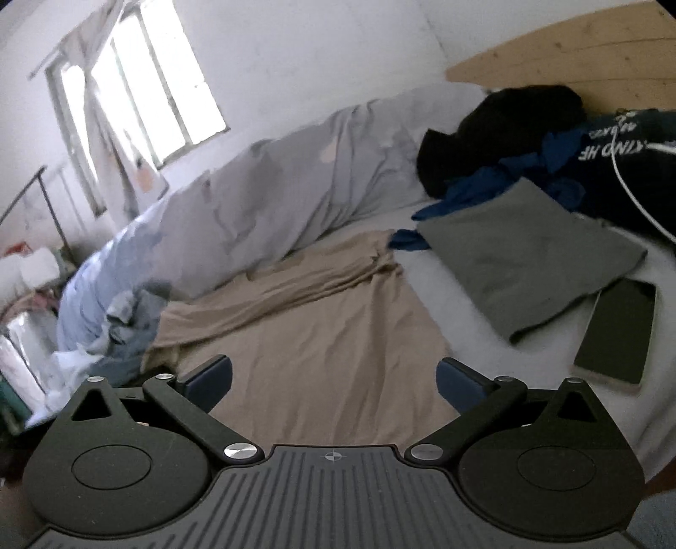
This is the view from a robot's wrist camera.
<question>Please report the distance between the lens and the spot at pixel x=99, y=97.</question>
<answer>~1.072 meters</answer>
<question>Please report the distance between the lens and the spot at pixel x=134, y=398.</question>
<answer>~0.073 meters</answer>
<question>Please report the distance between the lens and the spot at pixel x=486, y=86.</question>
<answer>~0.973 meters</answer>
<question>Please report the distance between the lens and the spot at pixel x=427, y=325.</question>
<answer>~0.345 meters</answer>
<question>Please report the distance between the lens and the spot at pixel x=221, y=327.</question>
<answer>~0.549 meters</answer>
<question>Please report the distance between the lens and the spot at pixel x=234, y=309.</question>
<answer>~0.579 meters</answer>
